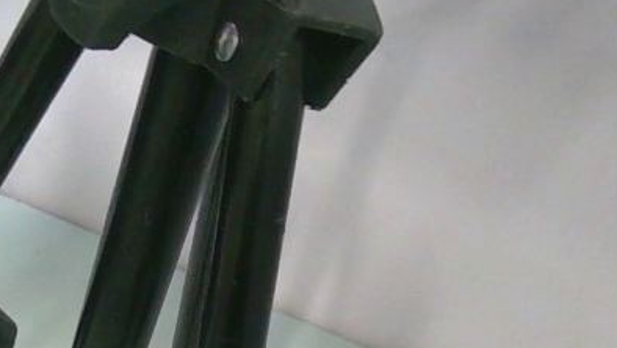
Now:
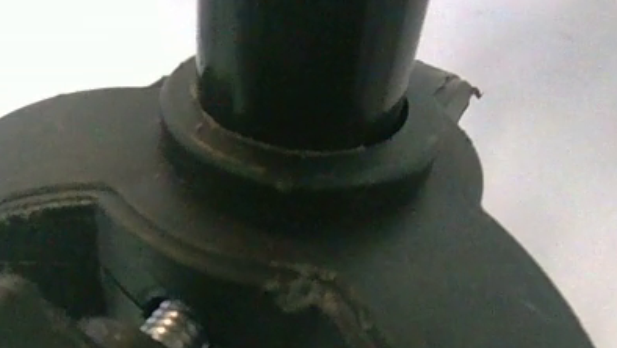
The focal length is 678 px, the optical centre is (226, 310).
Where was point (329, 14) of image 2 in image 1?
out of view
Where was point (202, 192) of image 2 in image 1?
out of view
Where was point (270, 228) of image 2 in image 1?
out of view
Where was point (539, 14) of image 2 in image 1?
hidden
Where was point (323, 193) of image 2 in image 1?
out of view
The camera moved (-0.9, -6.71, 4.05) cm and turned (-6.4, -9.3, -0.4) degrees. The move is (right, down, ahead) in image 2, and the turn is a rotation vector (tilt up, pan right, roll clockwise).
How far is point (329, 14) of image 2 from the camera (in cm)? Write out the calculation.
In image 1: out of view, so can't triangulate
Depth by eye ≈ 5.5 cm
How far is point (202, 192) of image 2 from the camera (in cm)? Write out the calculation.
In image 1: out of view, so can't triangulate
Depth by eye ≈ 6.0 cm
